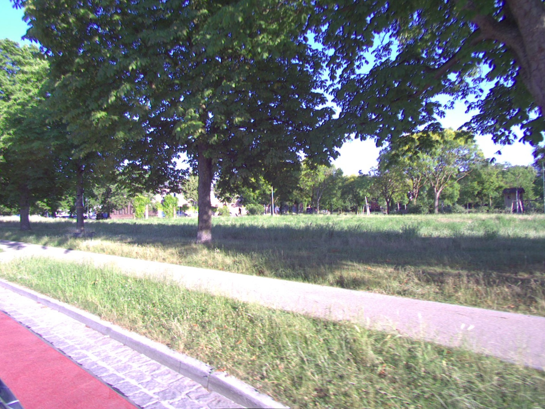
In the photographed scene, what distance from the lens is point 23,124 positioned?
16.2m

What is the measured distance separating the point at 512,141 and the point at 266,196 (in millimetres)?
40179

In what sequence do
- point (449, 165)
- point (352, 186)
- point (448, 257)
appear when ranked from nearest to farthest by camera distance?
1. point (448, 257)
2. point (449, 165)
3. point (352, 186)

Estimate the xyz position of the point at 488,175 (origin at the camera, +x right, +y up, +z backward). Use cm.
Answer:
(3152, 409, -5166)

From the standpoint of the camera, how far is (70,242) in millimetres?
14649

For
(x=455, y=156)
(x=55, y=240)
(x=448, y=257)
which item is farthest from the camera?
(x=455, y=156)

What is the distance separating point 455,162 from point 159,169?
119 feet

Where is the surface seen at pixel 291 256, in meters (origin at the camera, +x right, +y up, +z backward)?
(0.49, -1.33, -9.07)

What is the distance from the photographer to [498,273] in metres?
6.06

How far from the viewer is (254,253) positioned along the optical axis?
31.8 feet

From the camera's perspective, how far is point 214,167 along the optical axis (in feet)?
35.2

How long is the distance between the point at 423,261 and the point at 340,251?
244 centimetres

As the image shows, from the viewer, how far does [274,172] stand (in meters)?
12.6

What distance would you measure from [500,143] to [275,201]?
38378 millimetres

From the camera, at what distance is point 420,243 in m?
12.2

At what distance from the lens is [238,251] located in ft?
33.3

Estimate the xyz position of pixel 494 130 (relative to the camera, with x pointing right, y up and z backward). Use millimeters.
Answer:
(7359, 2403, -11741)

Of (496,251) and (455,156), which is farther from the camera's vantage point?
(455,156)

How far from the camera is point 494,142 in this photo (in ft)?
41.6

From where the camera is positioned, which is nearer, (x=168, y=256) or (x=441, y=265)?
(x=441, y=265)

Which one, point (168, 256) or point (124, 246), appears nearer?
point (168, 256)

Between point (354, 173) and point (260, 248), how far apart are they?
4424 centimetres

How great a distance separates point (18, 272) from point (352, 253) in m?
8.45
